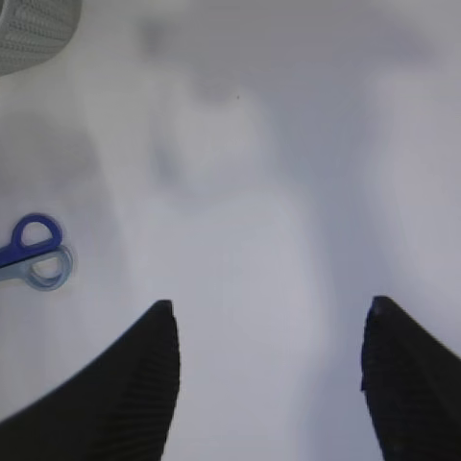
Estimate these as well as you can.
1. Is the blue scissors at <13, 261> left or right of the gripper, and by how much? Measure in m.
left by 0.170
2. Ignoring left-right and up-down, how far ahead of the fingers along the tool axis is the blue scissors at <13, 261>? Measure in m.
0.186
